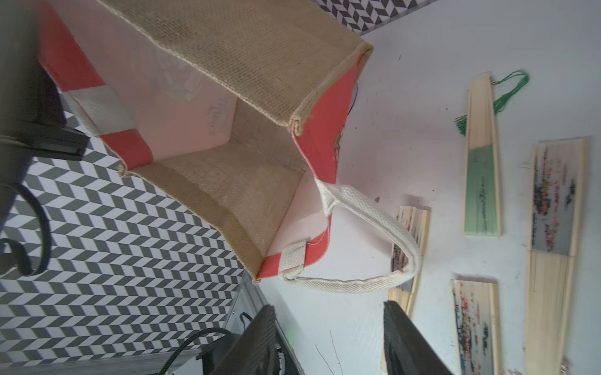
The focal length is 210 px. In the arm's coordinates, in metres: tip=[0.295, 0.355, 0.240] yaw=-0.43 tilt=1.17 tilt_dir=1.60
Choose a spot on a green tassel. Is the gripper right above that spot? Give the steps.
Green tassel: pixel (501, 102)
Spot straight below the gripper: (453, 316)
Gap right in the picture ~ 0.115 m
Gap up in the picture ~ 0.210 m
Picture right, in the arm's axes = (cos(yaw), sin(yaw)) = (cos(-0.43), sin(-0.43)) = (0.909, -0.417)
Picture up, in the arm's axes = (-sin(yaw), cos(yaw)) = (0.417, 0.909)
Move = gap right * picture right + gap up * picture up = 0.115 * (0.909, -0.417) + 0.210 * (0.417, 0.909) = (0.192, 0.143) m
Target = tip + move = (0.295, 0.355) + (0.192, 0.143) = (0.487, 0.498) m
Distance to move = sqrt(0.192**2 + 0.143**2) = 0.239 m
Lined up (within 0.02 m)? 0.239 >= 0.02, so no
